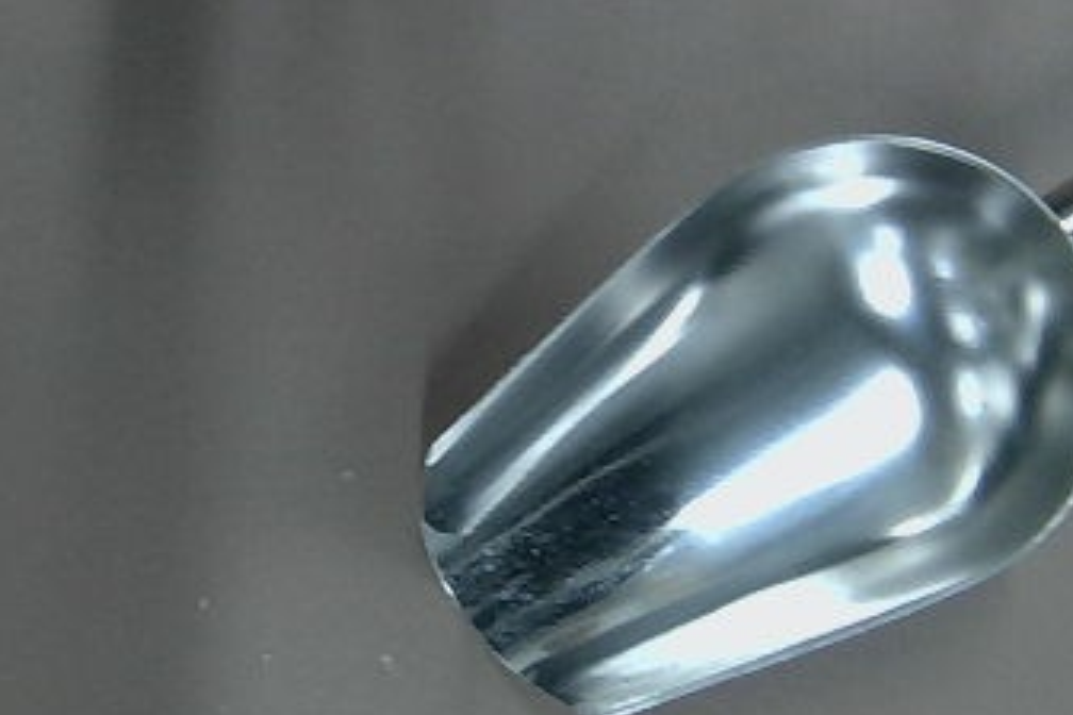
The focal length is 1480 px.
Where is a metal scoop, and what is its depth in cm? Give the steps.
Pixel: (831, 403)
Edges: (860, 142), (1024, 550)
Apparent size = √((1024 − 860)² + (550 − 142)²) = 440 px
True size ≈ 9.0 cm
Depth = focal length × true size ÷ apparent size = 1480 × 9.0 ÷ 440 = 30.3 cm
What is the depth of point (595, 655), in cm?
32.3
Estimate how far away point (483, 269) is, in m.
0.341
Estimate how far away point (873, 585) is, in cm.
31.3
